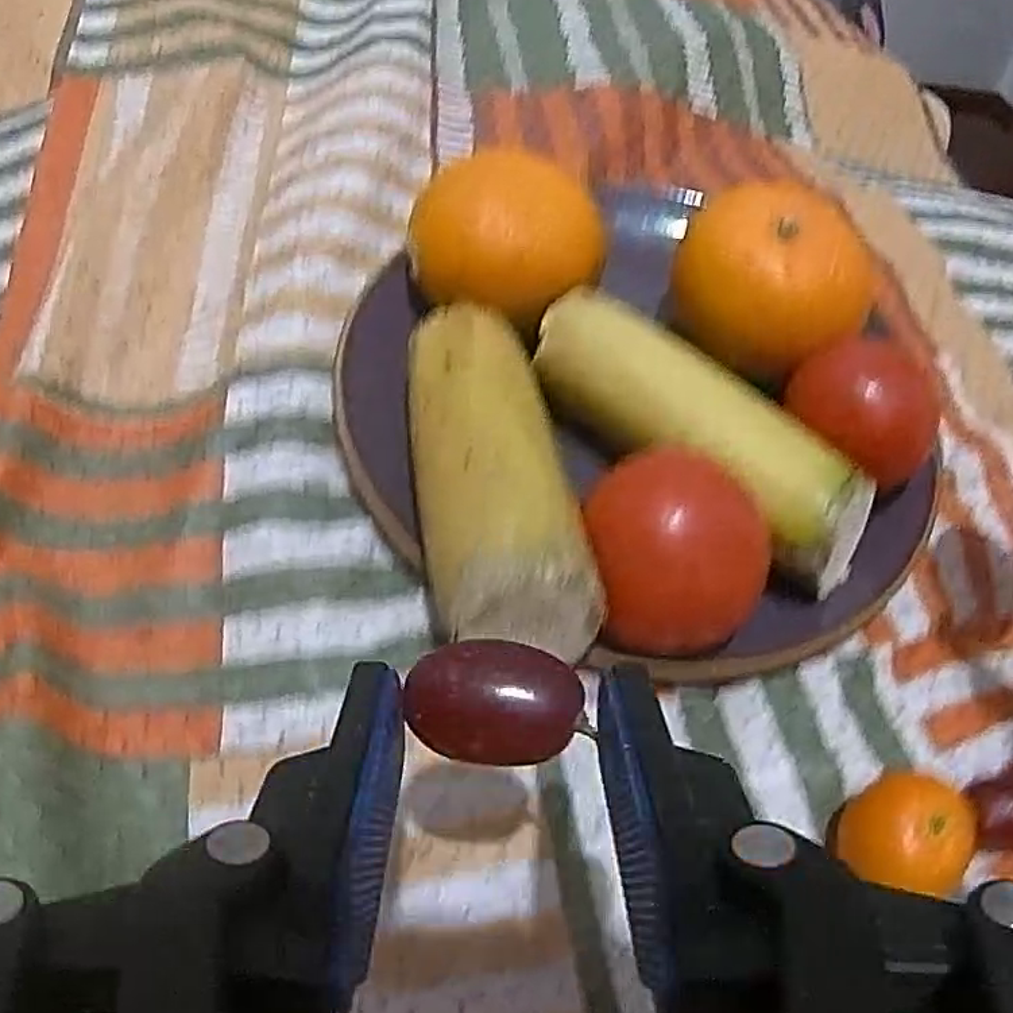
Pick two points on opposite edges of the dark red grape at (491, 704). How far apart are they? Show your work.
True span: about 2.0 cm
Opposite edges: (482, 766), (502, 641)
Span in the image = sqrt((502 - 482)^2 + (766 - 641)^2) = 127 px
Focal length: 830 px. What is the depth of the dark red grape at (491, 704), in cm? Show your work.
Distance from the camera = focal length * true span / span in the image = 830 * 2.0 / 127 = 13.1 cm
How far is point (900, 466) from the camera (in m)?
0.227
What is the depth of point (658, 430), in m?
0.228
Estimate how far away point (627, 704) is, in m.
0.108
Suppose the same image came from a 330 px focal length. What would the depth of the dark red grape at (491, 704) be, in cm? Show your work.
Distance from the camera = focal length * true span / span in the image = 330 * 2.0 / 127 = 5.2 cm
